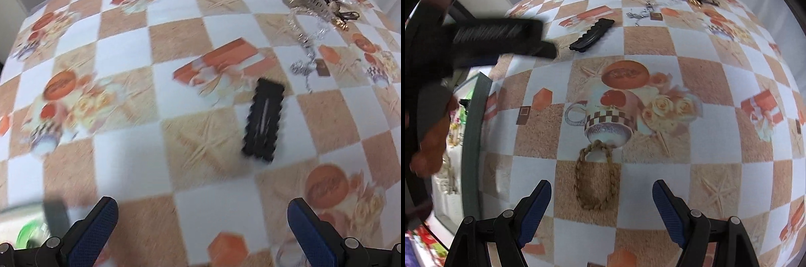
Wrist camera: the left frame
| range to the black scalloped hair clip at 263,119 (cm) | 17.2 |
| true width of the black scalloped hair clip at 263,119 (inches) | 1.1 |
